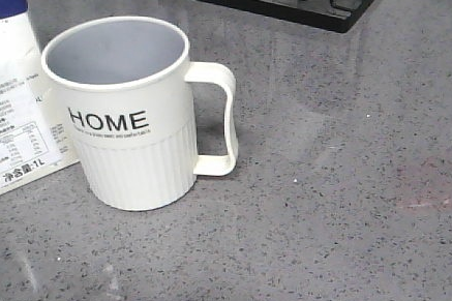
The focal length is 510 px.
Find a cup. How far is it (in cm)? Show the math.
Position in the image: (121, 71)
Endpoints: (117, 16), (185, 193)
Span in pixels = √((185 − 117)² + (193 − 16)²) = 190 px
Actual span ≈ 11.9 cm
Distance = focal length × actual span / span in pixels = 510 × 11.9 / 190 = 31.9 cm
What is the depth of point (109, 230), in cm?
32.6
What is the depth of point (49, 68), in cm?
27.9
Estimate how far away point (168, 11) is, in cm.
50.9
